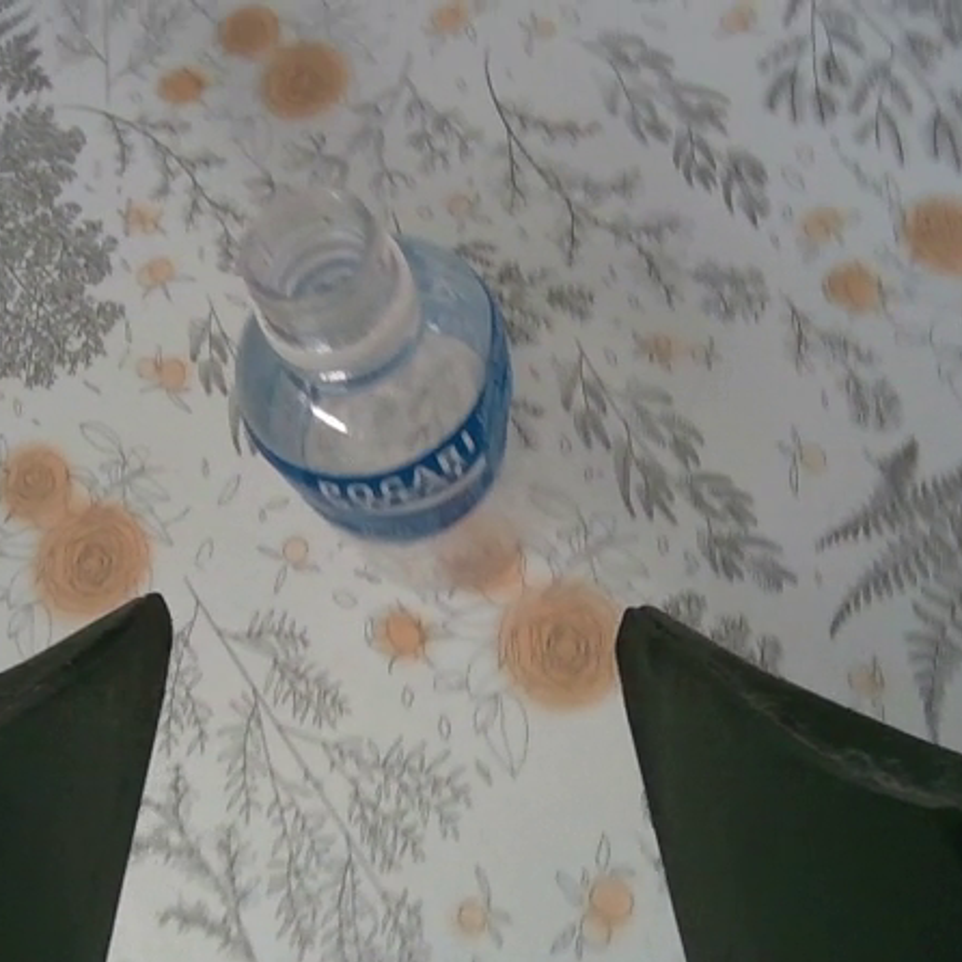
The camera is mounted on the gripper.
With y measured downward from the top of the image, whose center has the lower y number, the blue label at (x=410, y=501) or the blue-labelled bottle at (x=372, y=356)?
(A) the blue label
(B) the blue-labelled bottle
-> B
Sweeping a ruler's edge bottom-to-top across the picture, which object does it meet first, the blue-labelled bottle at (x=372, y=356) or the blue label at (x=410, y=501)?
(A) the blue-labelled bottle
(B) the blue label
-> B
